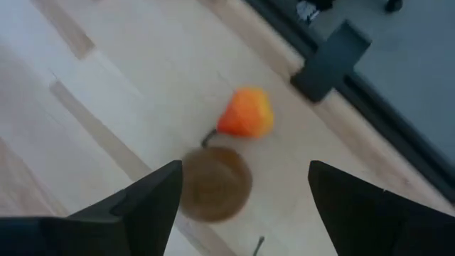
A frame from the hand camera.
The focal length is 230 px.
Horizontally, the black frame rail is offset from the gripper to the right.
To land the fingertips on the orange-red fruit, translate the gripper 0 cm left, 2 cm up and 3 cm forward.
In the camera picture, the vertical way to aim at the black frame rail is up.
